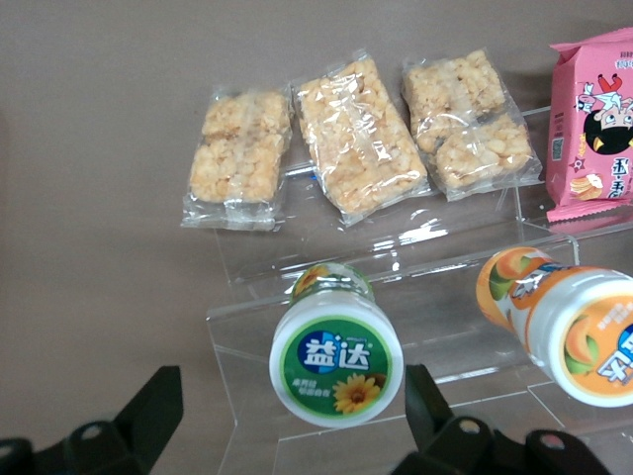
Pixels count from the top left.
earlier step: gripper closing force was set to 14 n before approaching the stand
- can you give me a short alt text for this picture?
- wrapped snacks and two round-lidded bottles on a clear plastic stand, with black gripper fingers at the bottom edge.
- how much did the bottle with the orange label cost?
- can't tell, there's no price visible on it in the photo.
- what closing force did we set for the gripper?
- 14 n
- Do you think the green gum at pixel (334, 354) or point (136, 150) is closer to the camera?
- The green gum at pixel (334, 354)
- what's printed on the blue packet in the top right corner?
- the packet up there is actually pink, and it has a cartoon character and chinese writing on it.
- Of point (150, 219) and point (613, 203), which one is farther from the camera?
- Point (150, 219)
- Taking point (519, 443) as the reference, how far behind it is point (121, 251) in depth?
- 22.4 centimeters
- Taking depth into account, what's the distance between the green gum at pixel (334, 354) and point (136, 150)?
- 25.3 centimeters
